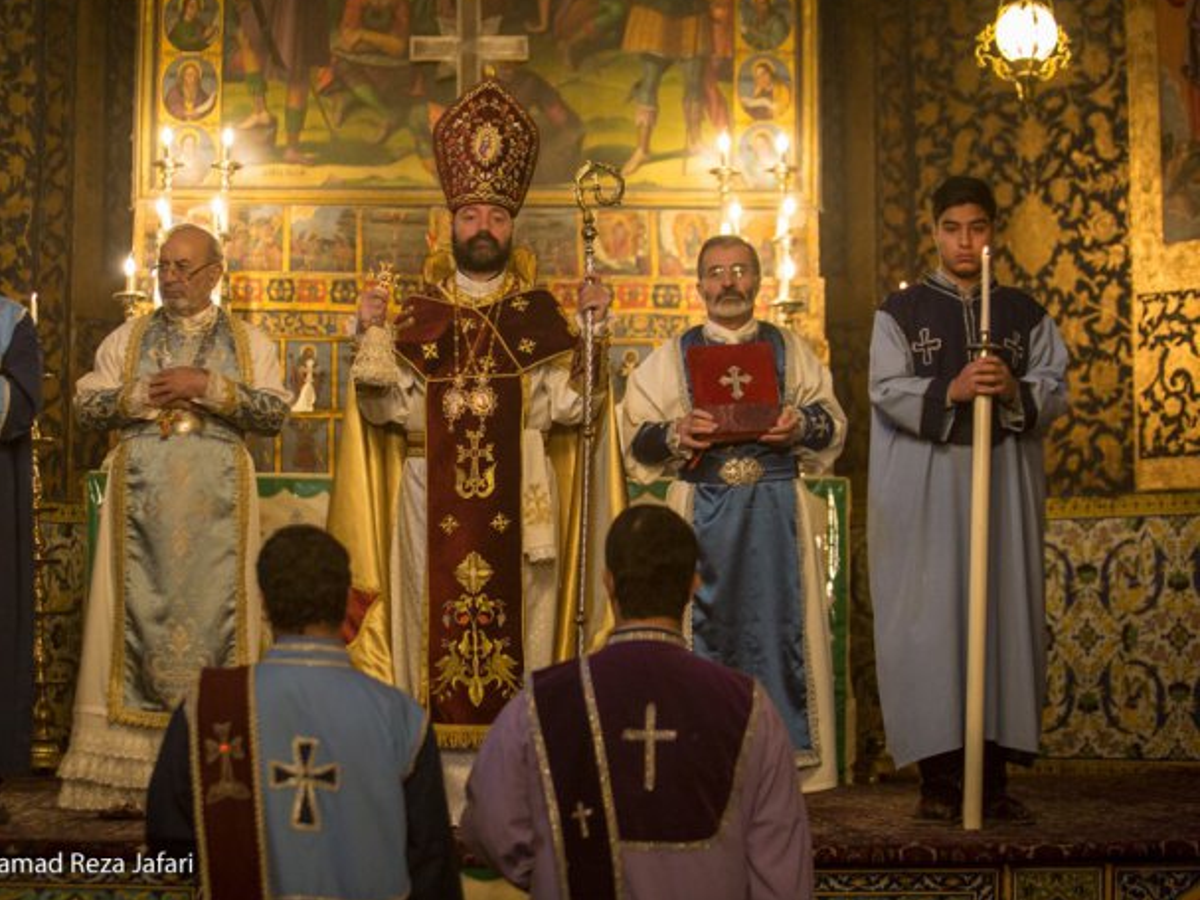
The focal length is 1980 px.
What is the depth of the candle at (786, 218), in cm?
953.1
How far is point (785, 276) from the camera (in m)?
9.289
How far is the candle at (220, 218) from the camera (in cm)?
927.3
